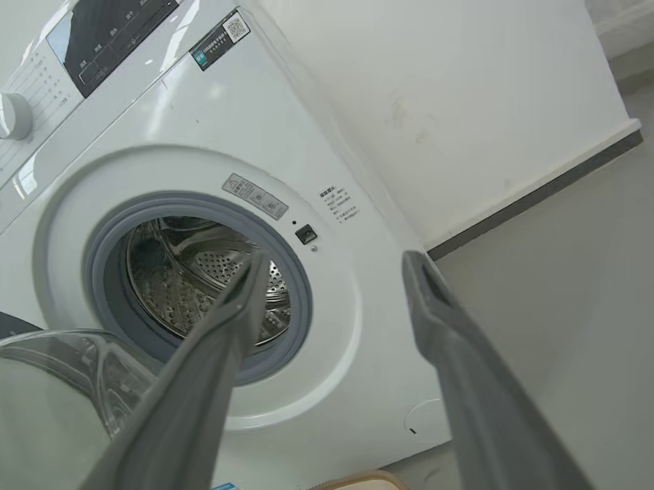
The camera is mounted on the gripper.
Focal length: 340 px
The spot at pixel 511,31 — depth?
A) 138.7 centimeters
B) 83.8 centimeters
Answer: B
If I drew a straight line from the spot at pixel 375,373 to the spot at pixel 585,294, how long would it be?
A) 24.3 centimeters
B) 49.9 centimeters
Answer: B
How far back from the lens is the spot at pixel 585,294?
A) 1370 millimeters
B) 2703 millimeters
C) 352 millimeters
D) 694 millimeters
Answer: D
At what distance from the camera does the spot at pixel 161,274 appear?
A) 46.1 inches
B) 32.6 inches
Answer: B
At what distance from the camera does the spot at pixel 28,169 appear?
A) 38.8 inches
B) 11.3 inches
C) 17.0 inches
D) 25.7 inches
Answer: C
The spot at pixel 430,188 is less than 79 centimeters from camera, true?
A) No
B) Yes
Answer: A
